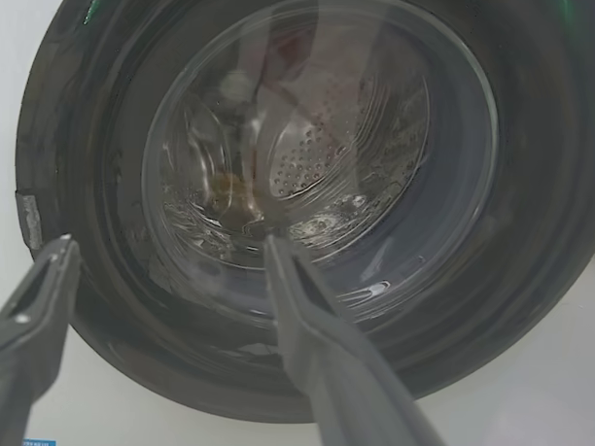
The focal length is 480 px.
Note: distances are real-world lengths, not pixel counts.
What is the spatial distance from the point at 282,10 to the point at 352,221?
233 millimetres

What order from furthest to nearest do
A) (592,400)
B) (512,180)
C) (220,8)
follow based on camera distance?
(592,400) → (512,180) → (220,8)

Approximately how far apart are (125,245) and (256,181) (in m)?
0.15

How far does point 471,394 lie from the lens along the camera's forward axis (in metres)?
0.64

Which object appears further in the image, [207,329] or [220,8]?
[207,329]

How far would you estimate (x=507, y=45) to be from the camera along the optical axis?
0.40 metres

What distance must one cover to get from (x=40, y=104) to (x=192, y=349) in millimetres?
277

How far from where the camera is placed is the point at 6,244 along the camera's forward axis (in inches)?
15.48

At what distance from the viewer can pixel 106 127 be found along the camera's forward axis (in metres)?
0.36

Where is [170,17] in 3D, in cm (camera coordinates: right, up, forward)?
(-9.1, 15.2, 33.7)

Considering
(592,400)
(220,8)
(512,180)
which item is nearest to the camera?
(220,8)

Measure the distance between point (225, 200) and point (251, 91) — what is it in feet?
0.37

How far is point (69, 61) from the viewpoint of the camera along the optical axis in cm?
31.5

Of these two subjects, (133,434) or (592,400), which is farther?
(592,400)

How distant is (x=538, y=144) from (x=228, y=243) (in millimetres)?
287

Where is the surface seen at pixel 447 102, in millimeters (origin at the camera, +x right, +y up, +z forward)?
(126, 104, 448)

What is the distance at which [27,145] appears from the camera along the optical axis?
32.8cm

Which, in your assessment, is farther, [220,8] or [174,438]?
[174,438]

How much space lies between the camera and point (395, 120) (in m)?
0.47

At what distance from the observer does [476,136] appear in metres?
0.45

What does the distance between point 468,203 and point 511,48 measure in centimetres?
14.1

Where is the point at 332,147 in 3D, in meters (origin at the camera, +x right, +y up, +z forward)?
(0.032, 0.074, 0.481)

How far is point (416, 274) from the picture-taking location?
20.17 inches
